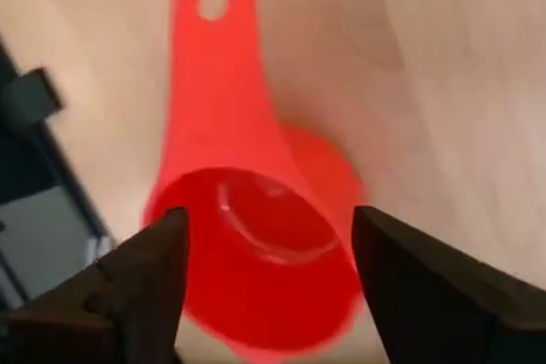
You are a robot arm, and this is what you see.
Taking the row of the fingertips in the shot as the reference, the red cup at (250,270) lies below it.
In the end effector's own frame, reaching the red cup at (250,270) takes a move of 0.0 cm to the left, 6.6 cm down and 7.3 cm forward.
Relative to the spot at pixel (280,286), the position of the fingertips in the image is higher.
